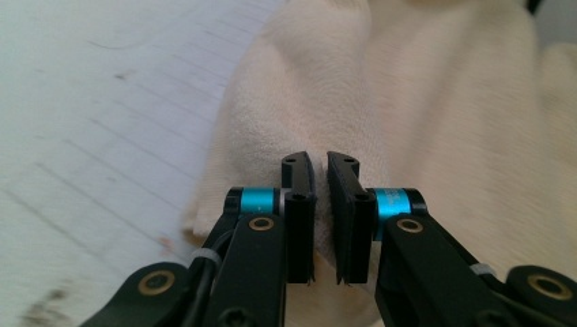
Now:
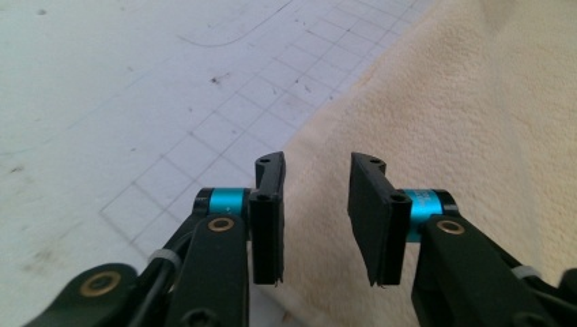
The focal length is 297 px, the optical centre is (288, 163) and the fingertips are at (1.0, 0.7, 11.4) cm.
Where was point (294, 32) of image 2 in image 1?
[194, 33]
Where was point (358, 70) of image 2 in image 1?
[246, 61]
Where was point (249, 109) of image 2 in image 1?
[151, 99]
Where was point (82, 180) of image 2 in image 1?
out of view
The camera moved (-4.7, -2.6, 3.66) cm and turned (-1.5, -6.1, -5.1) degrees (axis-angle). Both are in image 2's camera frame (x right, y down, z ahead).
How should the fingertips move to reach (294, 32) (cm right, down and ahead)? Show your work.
Match in image 1: (194, 33)
Lens distortion: small
Without the rotation = (194, 33) rotated by (1.5, 6.1, 5.1) degrees = (239, 21)
Parallax in x = 239 - 294 = -55 px
Pixels from centre = 239 - 288 = -49 px
Depth = (focal length * move right - pixels from centre * move ahead) / parallax = (297 * (-4.7) - (-49) * 3.66) / (-55) = (-1395.9 - (-179.34)) / (-55) = -1216.56 / (-55) = 22.1 cm
Right of the camera = (x - centre x) * depth / focal length = (294 - 288) * 22.1 / 297 = 0.4 cm
Down from the camera = (y - centre y) * depth / focal length = (32 - 163) * 22.1 / 297 = -9.7 cm
From the fingertips = (right, down, depth) - fingertips = (0.4, -9.7, 22.1) - (1.0, 0.7, 11.4) = (-0.6, -10.4, 10.7) cm
Would the fingertips close on that exact spot? no
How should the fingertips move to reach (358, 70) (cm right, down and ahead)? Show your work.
Match in image 1: (246, 61)
Lens distortion: small
Without the rotation = (246, 61) rotated by (1.5, 6.1, 5.1) degrees = (287, 51)
Parallax in x = 287 - 358 = -71 px
Pixels from centre = 287 - 288 = -1 px
Depth = (focal length * move right - pixels from centre * move ahead) / parallax = (297 * (-4.7) - (-1) * 3.66) / (-71) = (-1395.9 - (-3.66)) / (-71) = -1392.24 / (-71) = 19.6 cm
Right of the camera = (x - centre x) * depth / focal length = (358 - 288) * 19.6 / 297 = 4.6 cm
Down from the camera = (y - centre y) * depth / focal length = (70 - 163) * 19.6 / 297 = -6.1 cm
From the fingertips = (right, down, depth) - fingertips = (4.6, -6.1, 19.6) - (1.0, 0.7, 11.4) = (3.6, -6.8, 8.2) cm
Would the fingertips close on that exact spot? no
